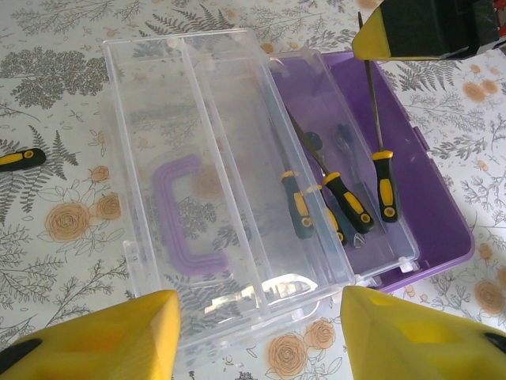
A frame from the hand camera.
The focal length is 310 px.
Which of the screwdriver at (382, 158) or the purple handle at (190, 264) could be slid left, as the camera sees it, without getting any closer to the other? the purple handle
Suppose the image is mirrored across its vertical midline. Is the screwdriver at (382, 158) then left or right of centre? left
